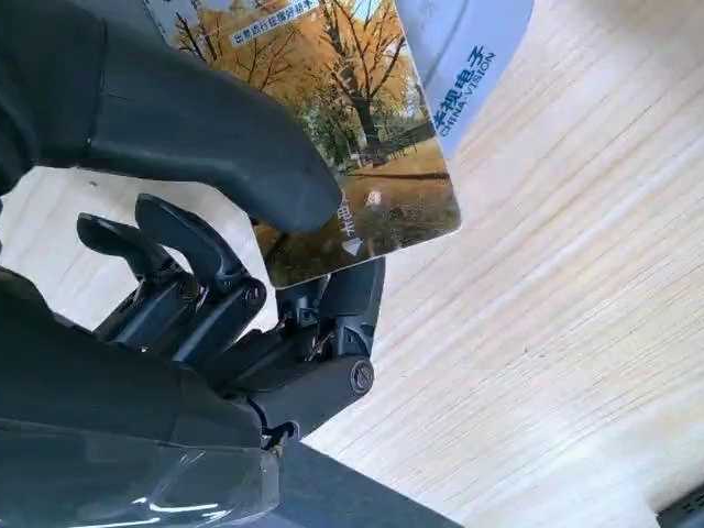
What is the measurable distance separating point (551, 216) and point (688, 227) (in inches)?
1.91

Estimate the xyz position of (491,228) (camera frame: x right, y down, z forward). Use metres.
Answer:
(0.048, -0.012, 0.167)

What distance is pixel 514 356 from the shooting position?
8.02 inches

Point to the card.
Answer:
(359, 143)

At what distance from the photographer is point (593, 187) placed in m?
0.159

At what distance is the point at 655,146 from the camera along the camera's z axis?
0.498ft

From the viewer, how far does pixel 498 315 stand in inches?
7.48

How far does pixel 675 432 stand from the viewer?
0.766ft

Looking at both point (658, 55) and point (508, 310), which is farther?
point (508, 310)

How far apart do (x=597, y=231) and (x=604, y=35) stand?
65 millimetres

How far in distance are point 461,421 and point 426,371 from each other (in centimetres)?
4.0

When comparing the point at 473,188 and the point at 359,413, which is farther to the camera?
the point at 359,413

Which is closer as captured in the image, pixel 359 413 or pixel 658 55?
pixel 658 55

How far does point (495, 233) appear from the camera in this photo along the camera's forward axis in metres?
0.168

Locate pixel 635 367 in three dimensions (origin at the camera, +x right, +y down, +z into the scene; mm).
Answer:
(122, 45, 209)

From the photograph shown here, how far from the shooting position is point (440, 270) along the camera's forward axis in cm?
17.7

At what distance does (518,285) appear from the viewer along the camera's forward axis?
0.182m
